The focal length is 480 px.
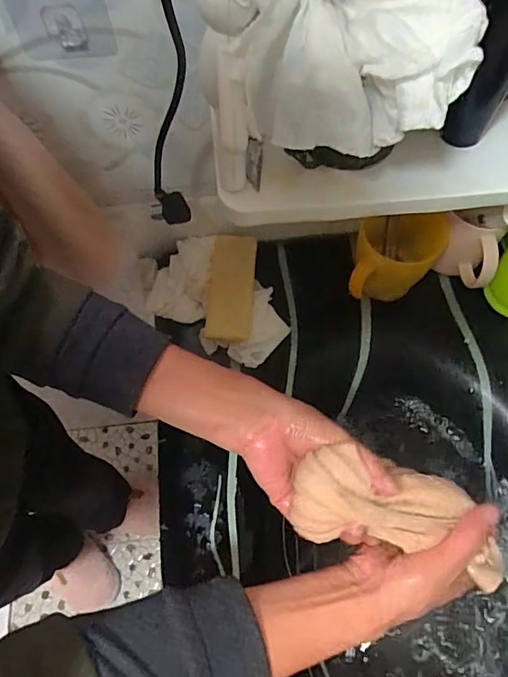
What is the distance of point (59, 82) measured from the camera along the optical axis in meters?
0.384

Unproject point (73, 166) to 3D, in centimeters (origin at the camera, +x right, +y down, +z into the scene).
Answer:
(-17.2, -16.4, 46.2)

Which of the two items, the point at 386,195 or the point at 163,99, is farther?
the point at 163,99

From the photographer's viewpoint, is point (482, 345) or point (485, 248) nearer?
point (485, 248)

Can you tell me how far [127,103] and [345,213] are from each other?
211 mm

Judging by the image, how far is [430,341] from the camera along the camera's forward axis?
1.814 feet

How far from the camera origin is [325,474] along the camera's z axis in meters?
0.365

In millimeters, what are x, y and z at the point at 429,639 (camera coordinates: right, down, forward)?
(176, 302, 486)

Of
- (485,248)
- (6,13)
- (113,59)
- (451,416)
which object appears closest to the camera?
(6,13)

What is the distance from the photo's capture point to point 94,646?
313mm

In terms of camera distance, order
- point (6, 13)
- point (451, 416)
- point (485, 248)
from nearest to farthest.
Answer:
point (6, 13), point (485, 248), point (451, 416)

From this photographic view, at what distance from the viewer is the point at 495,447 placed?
53.2 cm

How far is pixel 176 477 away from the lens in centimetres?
53.0

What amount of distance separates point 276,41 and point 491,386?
0.420m

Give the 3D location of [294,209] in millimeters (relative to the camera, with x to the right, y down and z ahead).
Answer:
(29, -93, 348)

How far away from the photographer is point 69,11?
13.19 inches

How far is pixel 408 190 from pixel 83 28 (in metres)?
0.260

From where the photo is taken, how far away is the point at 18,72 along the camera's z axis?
1.224 ft

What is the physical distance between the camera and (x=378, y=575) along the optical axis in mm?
383

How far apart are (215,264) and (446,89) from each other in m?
0.342

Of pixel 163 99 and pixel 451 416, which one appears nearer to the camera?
pixel 163 99

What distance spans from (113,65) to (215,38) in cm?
12.7

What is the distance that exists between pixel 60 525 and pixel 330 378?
2.015ft
